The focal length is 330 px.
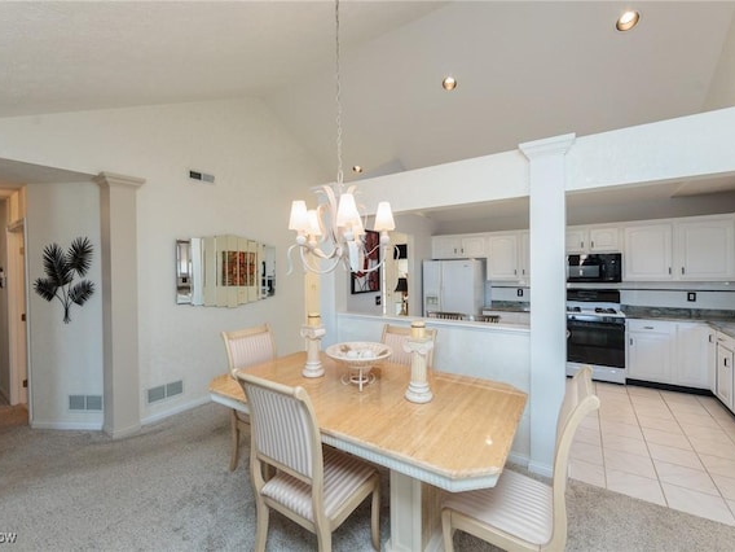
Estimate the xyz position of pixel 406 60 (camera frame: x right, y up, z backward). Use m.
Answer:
(0.38, 2.10, -3.21)

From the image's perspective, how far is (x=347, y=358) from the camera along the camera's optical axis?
6.47ft

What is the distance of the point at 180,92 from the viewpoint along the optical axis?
9.44 ft

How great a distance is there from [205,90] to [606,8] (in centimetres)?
335

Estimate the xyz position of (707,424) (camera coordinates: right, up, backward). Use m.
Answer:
(3.16, -1.38, -3.14)

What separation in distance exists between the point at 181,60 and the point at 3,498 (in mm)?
3140

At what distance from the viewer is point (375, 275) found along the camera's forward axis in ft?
19.9

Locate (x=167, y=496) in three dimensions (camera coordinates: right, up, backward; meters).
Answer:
(-1.31, -1.44, -2.10)

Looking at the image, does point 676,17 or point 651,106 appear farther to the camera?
point 651,106

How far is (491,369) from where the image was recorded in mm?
2656

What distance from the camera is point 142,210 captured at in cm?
312

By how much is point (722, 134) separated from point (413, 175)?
193 cm

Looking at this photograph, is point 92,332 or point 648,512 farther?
point 92,332

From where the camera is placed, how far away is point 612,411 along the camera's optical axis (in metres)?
3.46

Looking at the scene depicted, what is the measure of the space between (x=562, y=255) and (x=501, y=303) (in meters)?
3.52

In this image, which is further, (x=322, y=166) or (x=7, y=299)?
(x=322, y=166)

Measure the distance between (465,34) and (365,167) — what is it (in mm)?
2287

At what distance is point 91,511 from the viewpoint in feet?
6.45

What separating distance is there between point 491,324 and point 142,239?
10.8ft

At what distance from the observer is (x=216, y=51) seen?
2256 millimetres

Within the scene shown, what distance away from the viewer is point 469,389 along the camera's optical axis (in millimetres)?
1943

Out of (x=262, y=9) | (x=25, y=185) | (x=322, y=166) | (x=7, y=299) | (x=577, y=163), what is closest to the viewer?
(x=262, y=9)

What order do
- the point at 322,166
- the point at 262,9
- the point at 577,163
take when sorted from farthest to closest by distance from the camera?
the point at 322,166 → the point at 577,163 → the point at 262,9
